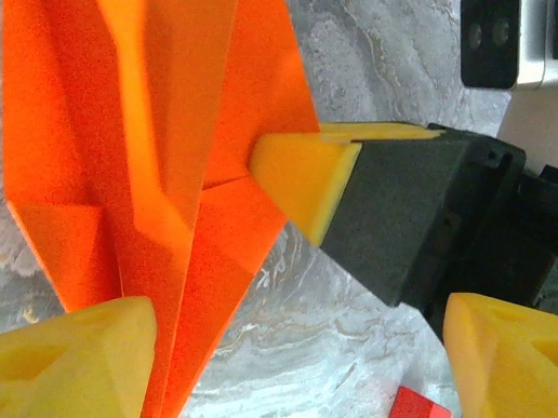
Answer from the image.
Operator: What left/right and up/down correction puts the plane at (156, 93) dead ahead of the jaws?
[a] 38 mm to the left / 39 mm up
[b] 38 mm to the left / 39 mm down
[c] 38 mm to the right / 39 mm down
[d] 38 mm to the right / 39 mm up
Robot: [a]
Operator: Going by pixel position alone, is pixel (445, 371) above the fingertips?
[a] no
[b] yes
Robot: [a]
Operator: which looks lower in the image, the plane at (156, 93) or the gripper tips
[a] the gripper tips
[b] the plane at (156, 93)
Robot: [a]
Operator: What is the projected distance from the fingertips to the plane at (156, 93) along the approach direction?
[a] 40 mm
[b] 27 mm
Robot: [a]
